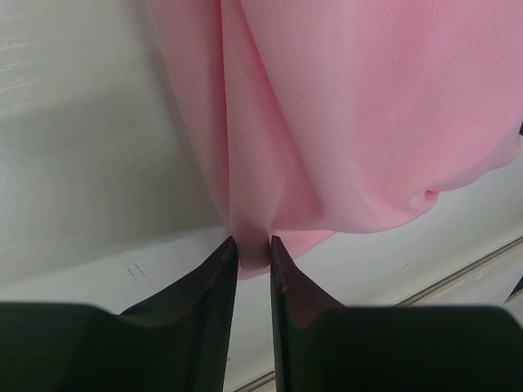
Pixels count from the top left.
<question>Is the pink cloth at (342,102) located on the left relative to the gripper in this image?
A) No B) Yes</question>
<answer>A)</answer>
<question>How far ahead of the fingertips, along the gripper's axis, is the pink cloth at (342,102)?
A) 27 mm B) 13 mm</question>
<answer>A)</answer>
